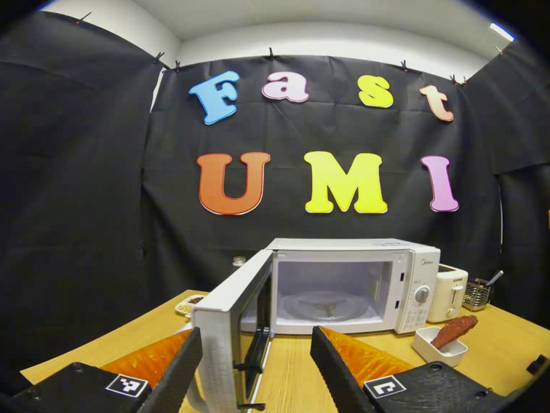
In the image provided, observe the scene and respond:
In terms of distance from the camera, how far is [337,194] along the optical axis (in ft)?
2.929

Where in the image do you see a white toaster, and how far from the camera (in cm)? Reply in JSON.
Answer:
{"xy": [447, 293], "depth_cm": 43.2}

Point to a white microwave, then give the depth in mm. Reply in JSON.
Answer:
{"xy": [360, 255], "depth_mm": 436}

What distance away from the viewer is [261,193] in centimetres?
90.2

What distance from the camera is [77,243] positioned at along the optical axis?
1.874 ft

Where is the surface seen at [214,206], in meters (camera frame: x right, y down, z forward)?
(-0.236, -0.002, 0.895)

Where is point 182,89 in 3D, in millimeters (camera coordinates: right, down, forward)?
(-444, -682, 966)

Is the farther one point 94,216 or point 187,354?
point 94,216

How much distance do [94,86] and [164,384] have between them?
1087mm

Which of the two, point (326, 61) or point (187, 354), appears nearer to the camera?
point (187, 354)

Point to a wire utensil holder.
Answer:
(476, 293)

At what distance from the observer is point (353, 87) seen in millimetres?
944

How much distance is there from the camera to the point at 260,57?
3.270 ft

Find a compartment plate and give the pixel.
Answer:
(187, 303)

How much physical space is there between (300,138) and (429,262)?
730 millimetres

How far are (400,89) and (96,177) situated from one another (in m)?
1.431

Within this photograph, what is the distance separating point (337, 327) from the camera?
1.472 ft

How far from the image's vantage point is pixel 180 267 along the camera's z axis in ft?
2.903

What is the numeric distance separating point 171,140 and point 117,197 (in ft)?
1.204

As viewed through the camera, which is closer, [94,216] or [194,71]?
[94,216]

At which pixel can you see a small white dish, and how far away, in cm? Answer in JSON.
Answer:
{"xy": [431, 354], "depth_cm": 27.2}

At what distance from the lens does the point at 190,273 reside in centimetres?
88.6
